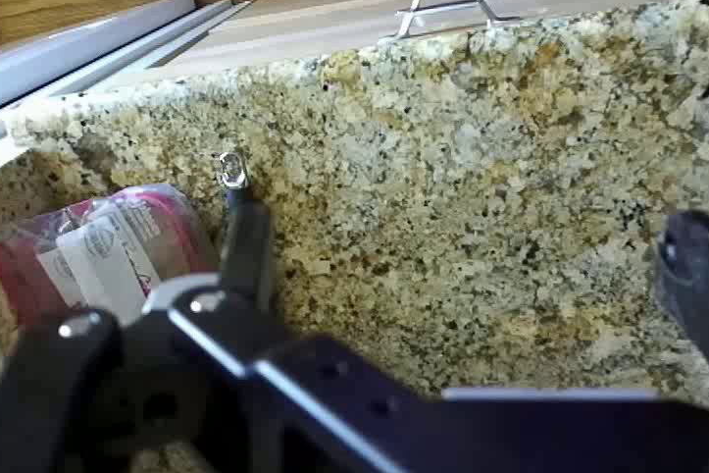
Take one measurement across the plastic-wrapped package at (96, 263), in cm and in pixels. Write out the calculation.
Actual size ≈ 17.1 cm
Edges: (5, 293), (204, 230)
Size in pixels = √((204 − 5)² + (293 − 230)²) = 209 px
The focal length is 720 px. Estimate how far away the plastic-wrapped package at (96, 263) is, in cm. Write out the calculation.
Distance from the camera = focal length × actual size / size in pixels = 720 × 17.1 / 209 = 58.9 cm
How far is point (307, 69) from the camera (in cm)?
59.0
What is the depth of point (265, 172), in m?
0.62
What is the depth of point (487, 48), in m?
0.56
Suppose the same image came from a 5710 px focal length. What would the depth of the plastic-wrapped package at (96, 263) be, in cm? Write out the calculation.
Distance from the camera = focal length × actual size / size in pixels = 5710 × 17.1 / 209 = 467.2 cm
